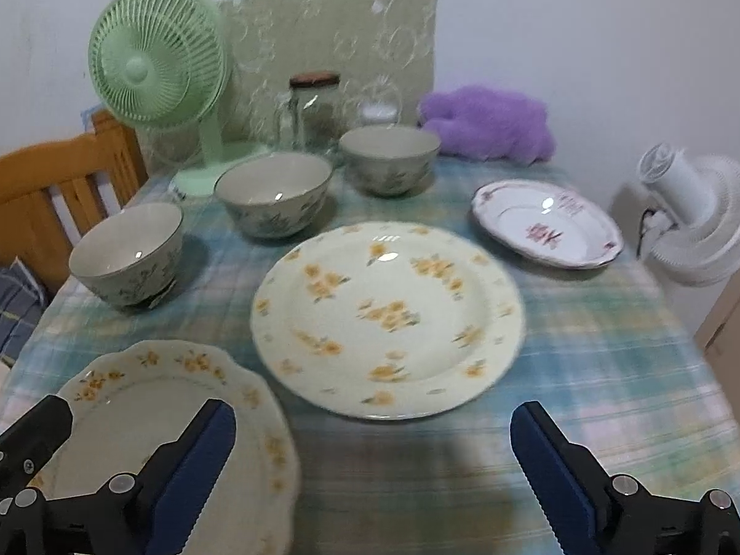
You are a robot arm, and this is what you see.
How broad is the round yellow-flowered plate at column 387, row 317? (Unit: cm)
The span of the round yellow-flowered plate at column 387, row 317 from edge to edge is 20.3 cm.
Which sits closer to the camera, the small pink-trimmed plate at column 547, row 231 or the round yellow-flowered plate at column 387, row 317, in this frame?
When the small pink-trimmed plate at column 547, row 231 and the round yellow-flowered plate at column 387, row 317 are compared by distance to the camera, the closer is the round yellow-flowered plate.
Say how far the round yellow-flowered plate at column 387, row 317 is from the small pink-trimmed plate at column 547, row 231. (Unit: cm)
Straight-line distance, the round yellow-flowered plate at column 387, row 317 to the small pink-trimmed plate at column 547, row 231: 23.2 cm.
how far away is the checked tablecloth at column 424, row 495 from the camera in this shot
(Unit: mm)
The distance between the lens and the checked tablecloth at column 424, row 495 is 206 mm.
